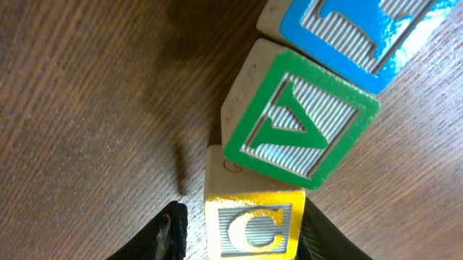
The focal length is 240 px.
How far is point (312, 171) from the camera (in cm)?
6.4
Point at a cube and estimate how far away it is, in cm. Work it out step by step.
Position in the image: (298, 115)
Edges: (263, 173), (322, 68)
Span in pixels = √((322 - 263)² + (173 - 68)²) = 120 px
Physical span ≈ 3.0 cm
Depth = focal length × physical span / span in pixels = 240 × 3.0 / 120 = 6.0 cm
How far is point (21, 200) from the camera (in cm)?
10.0
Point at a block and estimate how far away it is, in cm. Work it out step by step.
Position in the image: (255, 204)
Edges: (204, 202), (304, 203)
Span in pixels = √((304 - 204)² + (203 - 202)²) = 100 px
Physical span ≈ 2.9 cm
Depth = focal length × physical span / span in pixels = 240 × 2.9 / 100 = 7.0 cm
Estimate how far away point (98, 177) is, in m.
0.097
